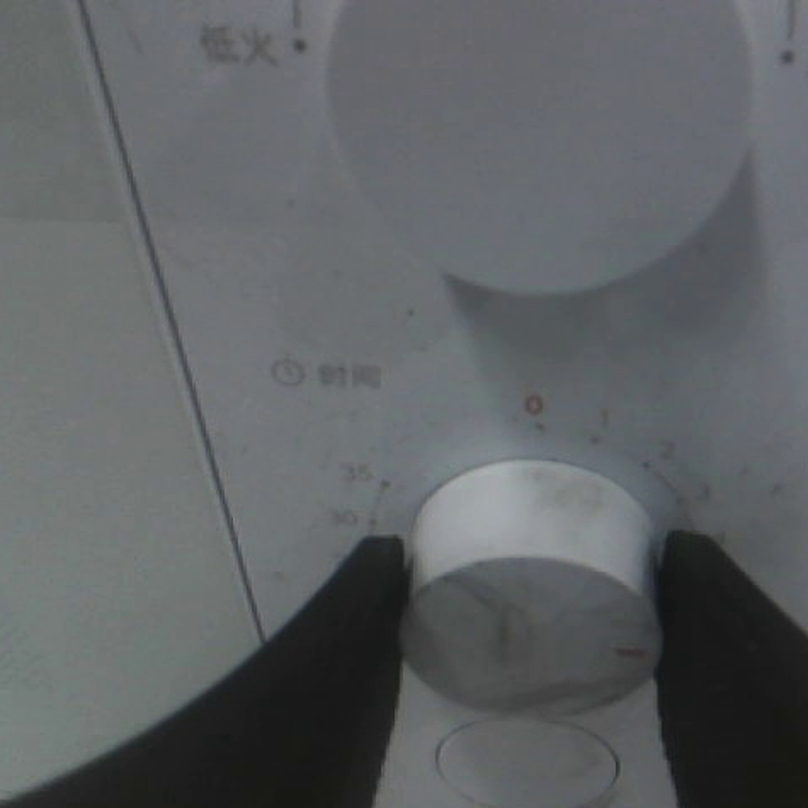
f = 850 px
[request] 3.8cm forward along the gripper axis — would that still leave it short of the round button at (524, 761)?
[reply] No.
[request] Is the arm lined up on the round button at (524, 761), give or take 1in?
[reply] No.
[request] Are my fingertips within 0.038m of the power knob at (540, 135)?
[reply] No.
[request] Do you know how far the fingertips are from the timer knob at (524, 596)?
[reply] 1.1cm.
